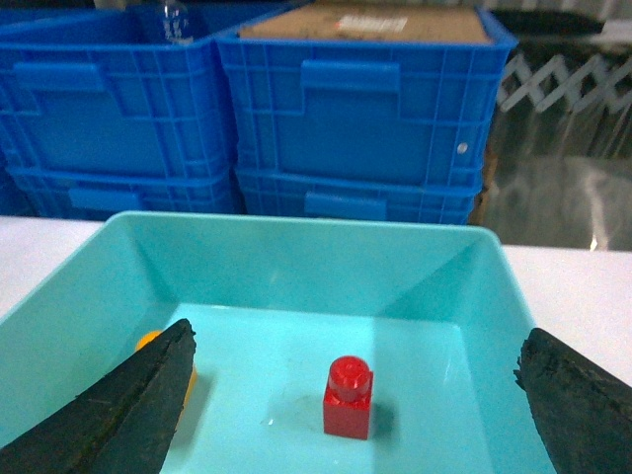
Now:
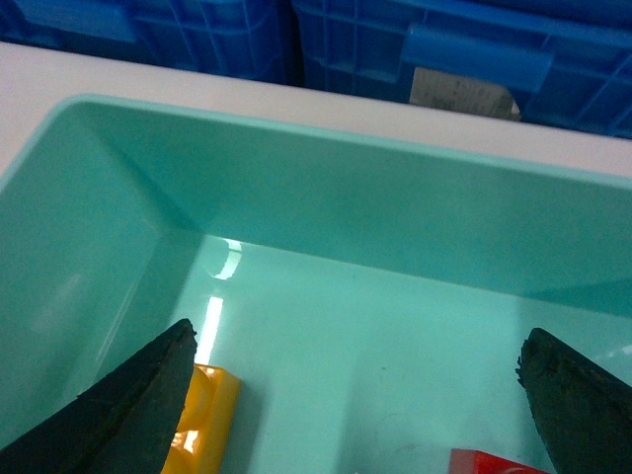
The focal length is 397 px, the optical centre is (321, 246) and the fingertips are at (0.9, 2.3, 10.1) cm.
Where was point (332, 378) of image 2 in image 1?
[256, 368]
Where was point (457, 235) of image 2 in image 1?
[336, 277]
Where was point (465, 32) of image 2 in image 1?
[336, 193]
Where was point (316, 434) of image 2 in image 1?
[245, 397]
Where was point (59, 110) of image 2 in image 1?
[112, 219]
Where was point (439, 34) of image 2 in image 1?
[323, 195]
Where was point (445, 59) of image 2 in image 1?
[328, 208]
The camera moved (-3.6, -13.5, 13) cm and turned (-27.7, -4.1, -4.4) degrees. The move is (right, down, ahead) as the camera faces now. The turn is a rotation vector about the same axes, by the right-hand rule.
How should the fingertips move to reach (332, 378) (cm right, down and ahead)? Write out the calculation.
In image 1: (256, 368)
Lens distortion: small
Without the rotation = (256, 368) rotated by (27.7, 4.1, 4.4) degrees = (285, 167)
Shift in y = 167 - 378 = -211 px
Pixels from centre = 167 - 246 = -79 px
Depth = (focal length * move down - pixels from centre * move ahead) / shift = (397 * (-13.5) - (-79) * 13) / (-211) = (-5359.5 - (-1027)) / (-211) = -4332.5 / (-211) = 20.5 cm
Right of the camera = (x - centre x) * depth / focal length = (332 - 321) * 20.5 / 397 = 0.6 cm
Down from the camera = (y - centre y) * depth / focal length = (378 - 246) * 20.5 / 397 = 6.8 cm
Offset = (right, down, depth) - fingertips = (0.6, 6.8, 20.5) - (0.9, 2.3, 10.1) = (-0.3, 4.5, 10.4) cm
Is that point where the fingertips would close? no
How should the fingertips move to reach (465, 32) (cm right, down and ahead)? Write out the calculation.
In image 1: (336, 193)
Lens distortion: small
Without the rotation = (336, 193) rotated by (27.7, 4.1, 4.4) degrees = (385, -33)
Shift in x = 385 - 465 = -80 px
Pixels from centre = 385 - 321 = 64 px
Depth = (focal length * move right - pixels from centre * move ahead) / shift = (397 * (-3.6) - 64 * 13) / (-80) = (-1429.2 - 832) / (-80) = -2261.2 / (-80) = 28.3 cm
Right of the camera ≈ 10.4 cm
Down from the camera ≈ -15.5 cm
Offset = (right, down, depth) - fingertips = (10.4, -15.5, 28.3) - (0.9, 2.3, 10.1) = (9.5, -17.8, 18.2) cm
Is that point where the fingertips would close? no
